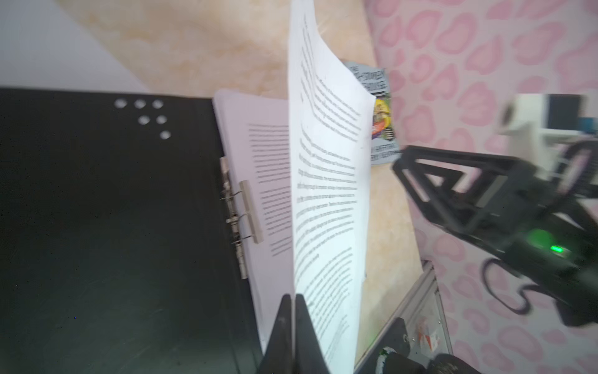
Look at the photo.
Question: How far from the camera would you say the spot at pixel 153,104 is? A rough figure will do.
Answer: That's 21 cm.

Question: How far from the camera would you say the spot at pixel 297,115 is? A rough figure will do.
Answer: That's 9 cm.

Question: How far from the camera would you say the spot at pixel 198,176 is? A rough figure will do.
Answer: That's 23 cm.

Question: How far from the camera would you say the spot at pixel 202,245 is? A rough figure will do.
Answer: That's 22 cm.

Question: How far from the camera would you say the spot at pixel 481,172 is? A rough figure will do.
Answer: That's 17 cm.

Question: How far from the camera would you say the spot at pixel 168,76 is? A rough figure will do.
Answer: That's 22 cm.

